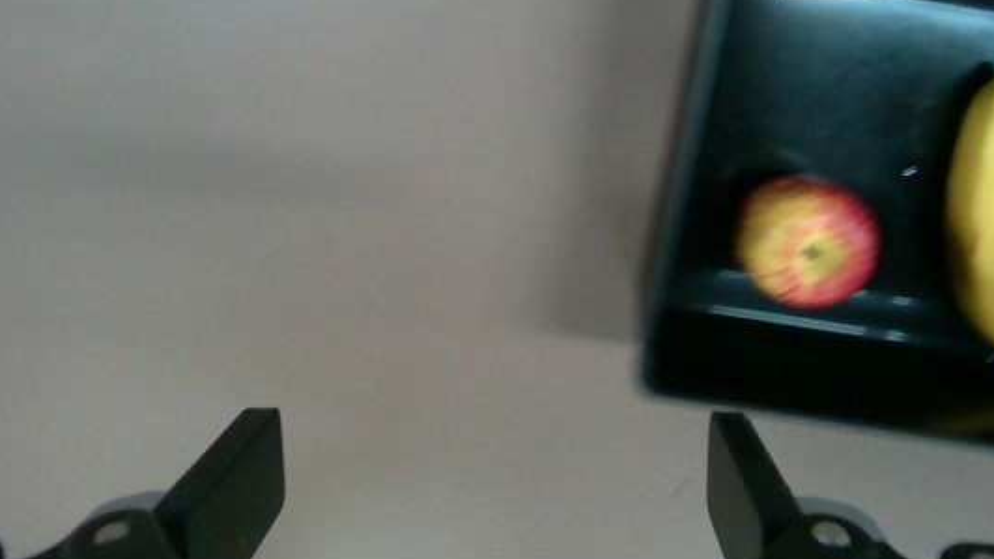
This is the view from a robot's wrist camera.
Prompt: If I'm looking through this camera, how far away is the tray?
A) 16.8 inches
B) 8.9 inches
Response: A) 16.8 inches

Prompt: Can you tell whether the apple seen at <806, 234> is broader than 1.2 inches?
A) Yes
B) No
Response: A) Yes

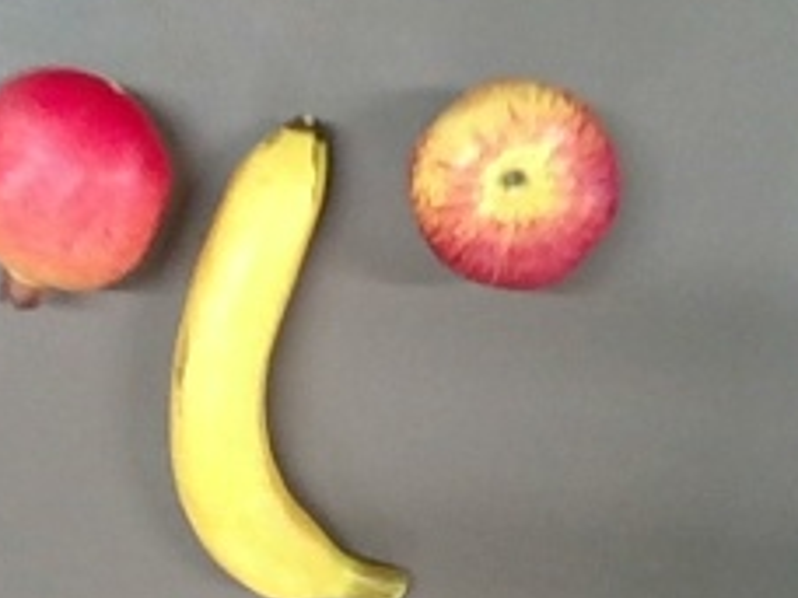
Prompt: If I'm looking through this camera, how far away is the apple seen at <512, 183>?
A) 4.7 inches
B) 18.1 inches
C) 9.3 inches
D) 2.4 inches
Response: B) 18.1 inches

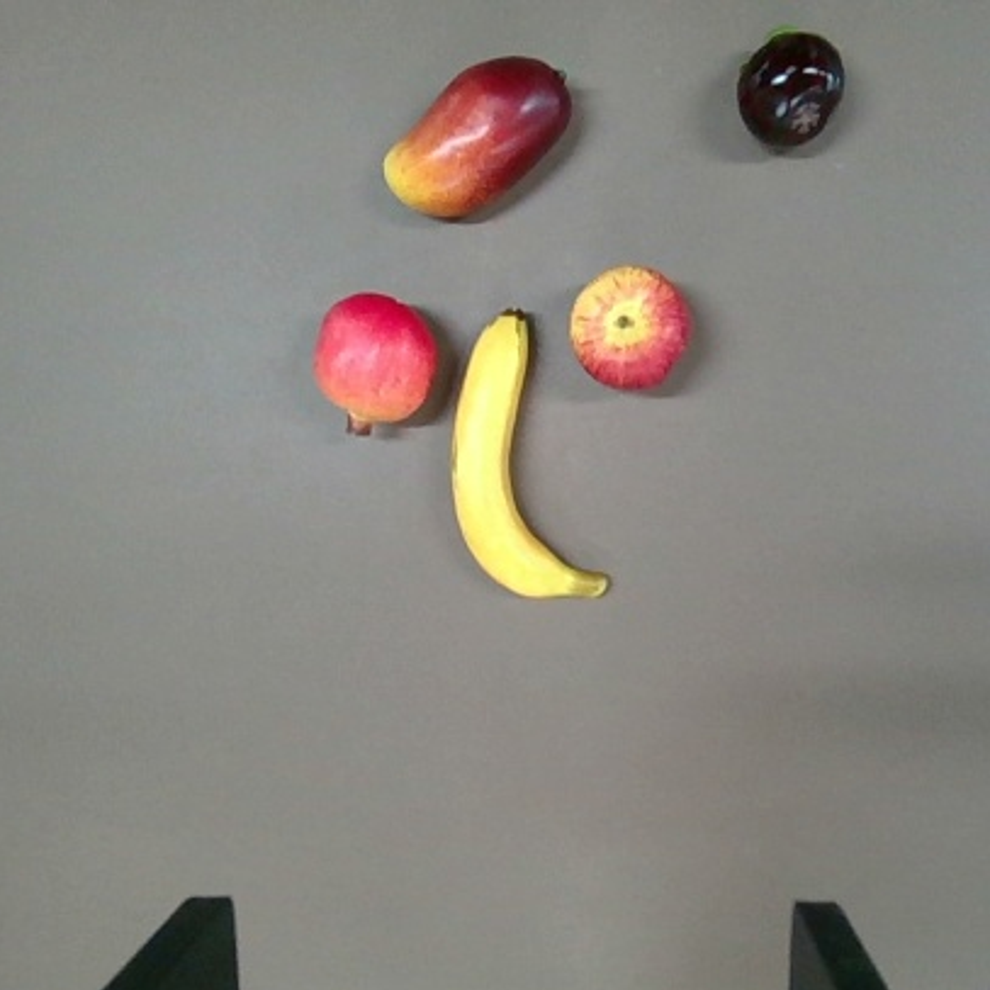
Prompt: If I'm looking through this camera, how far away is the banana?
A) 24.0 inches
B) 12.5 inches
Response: A) 24.0 inches

